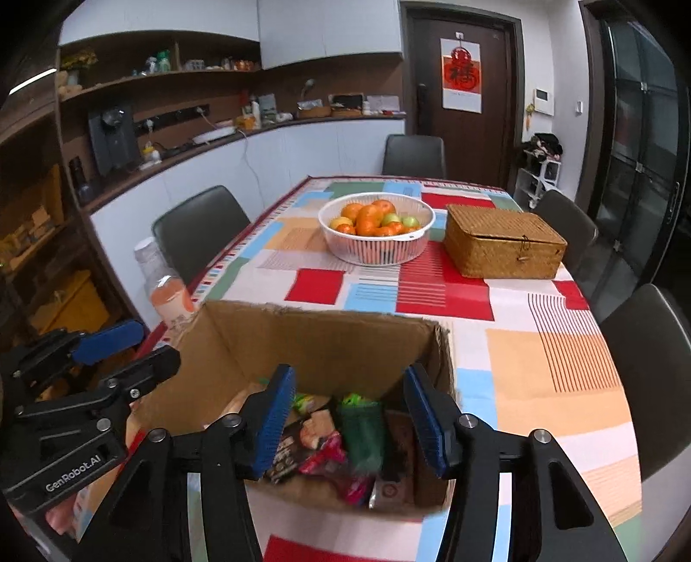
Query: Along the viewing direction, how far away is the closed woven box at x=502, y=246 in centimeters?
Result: Roughly 42.8 centimeters
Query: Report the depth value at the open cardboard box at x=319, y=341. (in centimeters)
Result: Roughly 24.4 centimeters
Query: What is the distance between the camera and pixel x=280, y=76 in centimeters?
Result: Roughly 158.4 centimeters
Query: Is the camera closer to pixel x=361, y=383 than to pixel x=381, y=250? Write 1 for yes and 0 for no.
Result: 1
